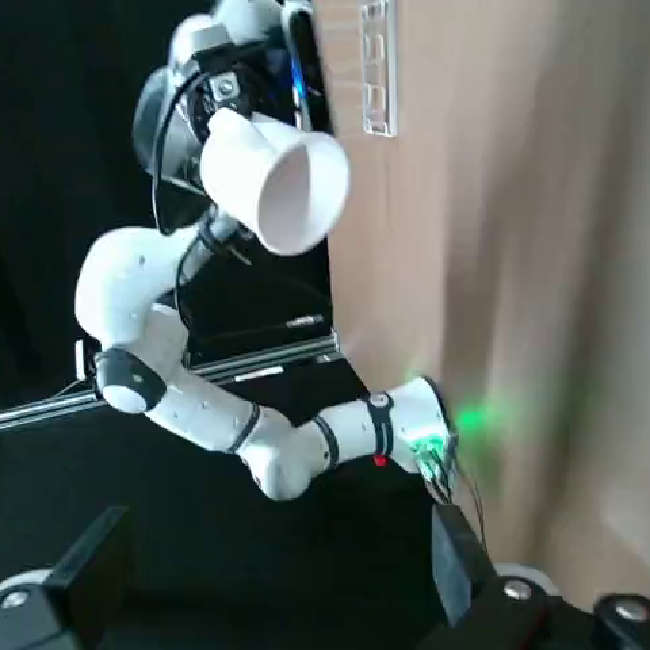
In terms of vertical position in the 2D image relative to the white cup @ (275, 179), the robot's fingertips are further down.
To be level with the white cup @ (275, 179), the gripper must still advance 256 mm.
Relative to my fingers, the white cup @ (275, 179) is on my left.
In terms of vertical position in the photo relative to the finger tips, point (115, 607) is further down.
